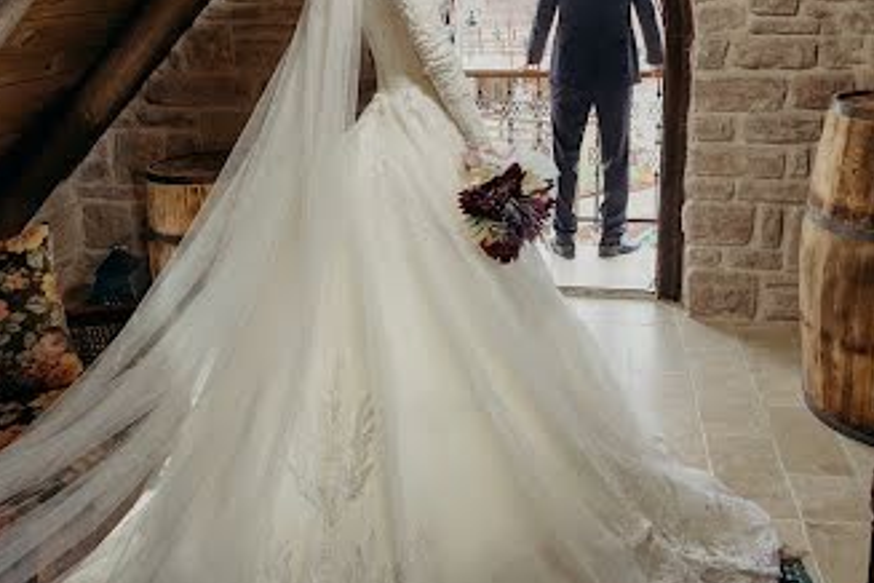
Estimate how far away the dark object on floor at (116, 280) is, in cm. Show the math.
Edge pixels: (119, 245), (119, 307)
Actual span ≈ 26.9 cm
Apparent span = 307 - 245 = 62 px
Focal length ≈ 890 px
Distance = focal length × actual span / apparent span = 890 × 26.9 / 62 = 386.1 cm
